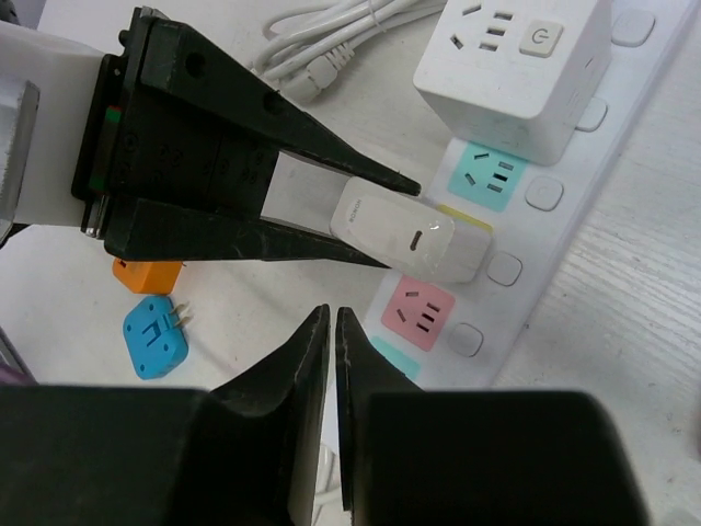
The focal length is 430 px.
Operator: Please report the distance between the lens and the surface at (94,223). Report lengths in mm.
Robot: around 151mm
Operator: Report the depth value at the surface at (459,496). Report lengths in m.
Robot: around 0.029m
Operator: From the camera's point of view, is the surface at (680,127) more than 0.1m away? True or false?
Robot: true
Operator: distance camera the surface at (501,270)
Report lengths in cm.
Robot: around 21.9cm
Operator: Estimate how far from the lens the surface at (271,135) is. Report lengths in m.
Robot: around 0.167m
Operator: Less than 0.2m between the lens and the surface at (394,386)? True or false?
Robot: true
